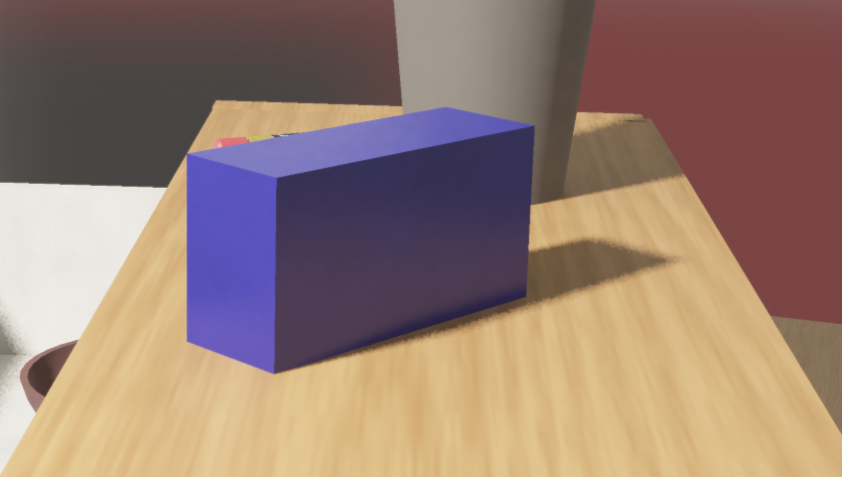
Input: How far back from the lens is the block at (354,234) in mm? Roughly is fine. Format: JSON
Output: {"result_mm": 474}
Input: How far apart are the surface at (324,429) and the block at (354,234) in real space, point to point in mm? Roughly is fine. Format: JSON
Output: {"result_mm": 67}
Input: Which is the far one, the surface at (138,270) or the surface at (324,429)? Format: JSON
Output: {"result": "surface at (138,270)"}
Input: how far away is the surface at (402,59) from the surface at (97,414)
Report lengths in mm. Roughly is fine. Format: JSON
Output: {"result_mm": 247}
